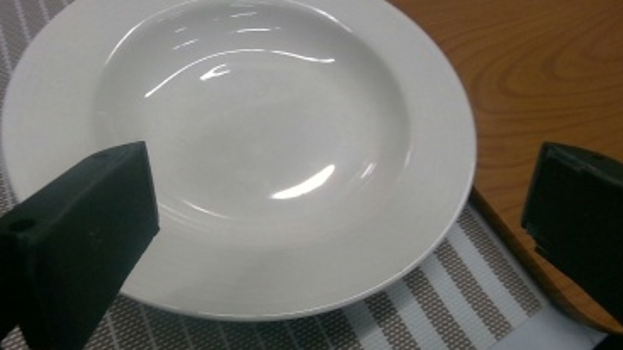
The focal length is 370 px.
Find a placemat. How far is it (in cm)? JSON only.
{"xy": [391, 344], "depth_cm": 16.1}
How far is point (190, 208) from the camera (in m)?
0.170
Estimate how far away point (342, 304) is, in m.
0.131
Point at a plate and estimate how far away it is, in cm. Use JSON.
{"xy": [284, 90], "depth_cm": 21.2}
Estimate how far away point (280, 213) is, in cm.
17.5
